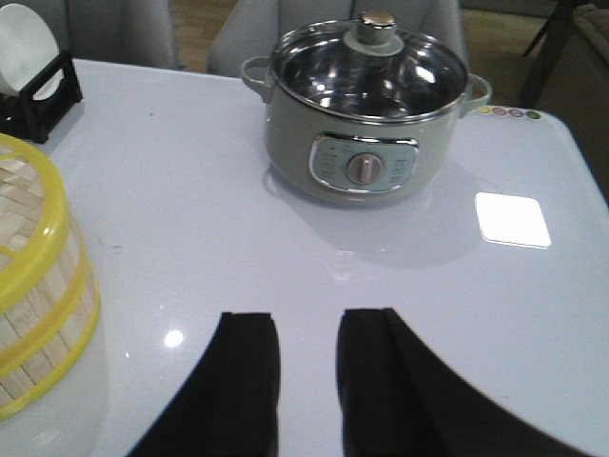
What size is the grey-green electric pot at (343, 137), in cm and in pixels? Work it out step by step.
Real size: about 24.8 cm
Edges: (274, 49), (441, 165)
Size in the image = sqrt((441 - 274)^2 + (165 - 49)^2) = 203 px
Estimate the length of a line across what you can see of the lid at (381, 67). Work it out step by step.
Real size: about 23.4 cm
Edges: (270, 67), (464, 67)
Size in the image = 464 - 270 = 194 px
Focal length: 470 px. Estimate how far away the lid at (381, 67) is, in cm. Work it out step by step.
Distance = focal length * real size / size in the image = 470 * 23.4 / 194 = 56.7 cm
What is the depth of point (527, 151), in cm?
70.8
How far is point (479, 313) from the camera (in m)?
0.497
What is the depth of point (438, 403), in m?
0.077
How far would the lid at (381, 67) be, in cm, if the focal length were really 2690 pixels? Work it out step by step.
Distance = focal length * real size / size in the image = 2690 * 23.4 / 194 = 324.5 cm
